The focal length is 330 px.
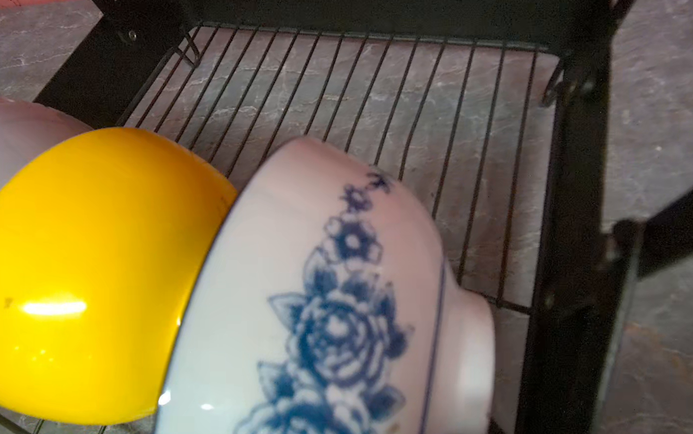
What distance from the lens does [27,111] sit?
0.440 feet

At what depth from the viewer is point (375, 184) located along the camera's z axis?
7.5 centimetres

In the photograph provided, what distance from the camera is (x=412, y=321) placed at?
6.2 cm

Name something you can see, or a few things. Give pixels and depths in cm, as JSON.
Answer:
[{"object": "blue-and-white bowl", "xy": [314, 325], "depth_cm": 5.5}, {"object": "yellow bowl", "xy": [67, 275], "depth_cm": 8.8}]

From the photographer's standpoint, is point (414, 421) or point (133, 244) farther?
point (133, 244)

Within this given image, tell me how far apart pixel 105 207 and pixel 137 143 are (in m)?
0.028

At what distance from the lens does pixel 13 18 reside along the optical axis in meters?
0.385

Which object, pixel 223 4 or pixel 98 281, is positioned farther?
pixel 223 4

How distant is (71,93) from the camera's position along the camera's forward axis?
20.4 cm

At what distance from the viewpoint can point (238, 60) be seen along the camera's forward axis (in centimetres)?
25.3

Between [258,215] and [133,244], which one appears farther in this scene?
[133,244]

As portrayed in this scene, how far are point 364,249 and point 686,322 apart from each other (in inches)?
7.18

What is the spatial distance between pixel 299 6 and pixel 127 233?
19.5 cm

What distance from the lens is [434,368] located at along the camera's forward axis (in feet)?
0.208

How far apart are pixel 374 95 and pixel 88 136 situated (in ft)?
0.554

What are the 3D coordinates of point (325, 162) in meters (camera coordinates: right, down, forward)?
(-0.005, -0.011, 0.074)

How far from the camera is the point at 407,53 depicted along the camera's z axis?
0.787 ft

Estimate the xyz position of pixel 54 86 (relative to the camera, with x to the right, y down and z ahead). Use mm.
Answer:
(-176, -73, 196)
